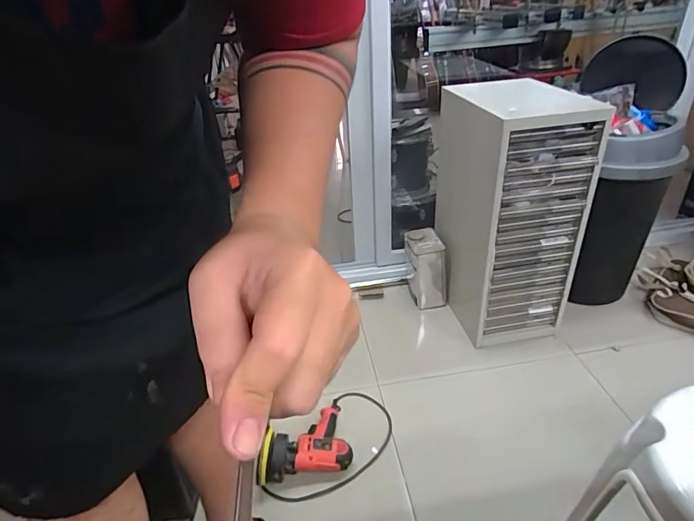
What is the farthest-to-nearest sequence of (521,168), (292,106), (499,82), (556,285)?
(499,82) > (556,285) > (521,168) > (292,106)

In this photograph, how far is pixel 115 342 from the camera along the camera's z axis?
47.6 cm

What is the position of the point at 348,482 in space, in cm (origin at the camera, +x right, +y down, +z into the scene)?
(0.2, 50.5, 100.5)

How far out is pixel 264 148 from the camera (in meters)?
0.341

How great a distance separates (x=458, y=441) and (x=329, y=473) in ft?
1.500

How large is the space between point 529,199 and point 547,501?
0.744m

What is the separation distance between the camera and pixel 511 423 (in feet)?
4.065

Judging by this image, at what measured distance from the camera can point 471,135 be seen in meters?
1.307

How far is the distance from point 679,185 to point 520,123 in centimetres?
148.3

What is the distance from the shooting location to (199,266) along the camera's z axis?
0.234 meters

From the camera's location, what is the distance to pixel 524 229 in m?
1.207

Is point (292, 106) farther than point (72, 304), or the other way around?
point (72, 304)

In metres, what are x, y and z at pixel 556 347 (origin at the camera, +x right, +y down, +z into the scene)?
(0.645, 0.268, 1.362)

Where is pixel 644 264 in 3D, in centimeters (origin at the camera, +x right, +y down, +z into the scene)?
(105.7, 1.5, 157.0)

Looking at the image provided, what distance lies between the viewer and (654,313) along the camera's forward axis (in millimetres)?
1432

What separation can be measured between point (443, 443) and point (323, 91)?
3.924ft

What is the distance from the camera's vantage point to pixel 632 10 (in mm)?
1746

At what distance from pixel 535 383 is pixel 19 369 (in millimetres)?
1236

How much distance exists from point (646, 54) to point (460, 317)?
980 millimetres

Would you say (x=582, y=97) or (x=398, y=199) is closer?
(x=582, y=97)

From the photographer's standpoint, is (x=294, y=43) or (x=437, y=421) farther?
(x=437, y=421)

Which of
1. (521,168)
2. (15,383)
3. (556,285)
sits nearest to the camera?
(15,383)

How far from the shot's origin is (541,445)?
115.5 centimetres
